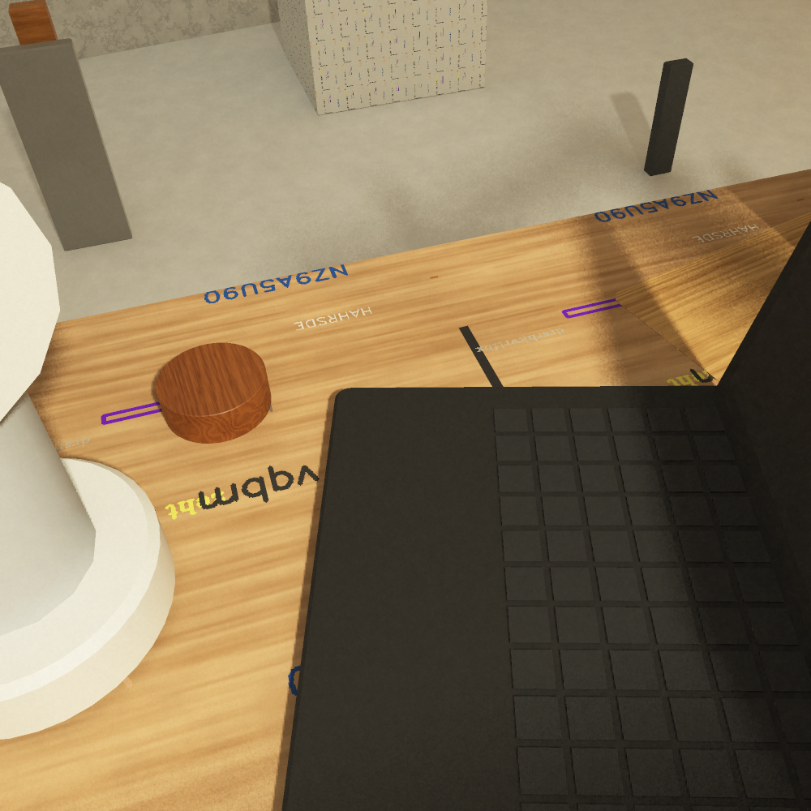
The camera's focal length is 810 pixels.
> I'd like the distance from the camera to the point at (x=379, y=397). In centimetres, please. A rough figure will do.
around 42cm
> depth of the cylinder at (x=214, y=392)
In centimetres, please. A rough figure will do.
around 42cm
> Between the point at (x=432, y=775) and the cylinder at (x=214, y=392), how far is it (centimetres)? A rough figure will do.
around 22cm
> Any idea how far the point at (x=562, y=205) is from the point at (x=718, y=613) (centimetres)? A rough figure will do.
around 185cm
